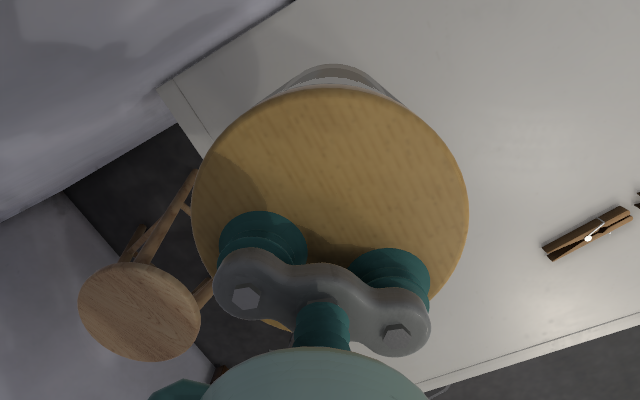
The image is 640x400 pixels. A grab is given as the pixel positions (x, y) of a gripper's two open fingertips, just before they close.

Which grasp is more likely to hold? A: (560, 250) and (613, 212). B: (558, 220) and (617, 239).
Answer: B

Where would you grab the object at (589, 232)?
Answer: [[575, 218], [592, 247]]

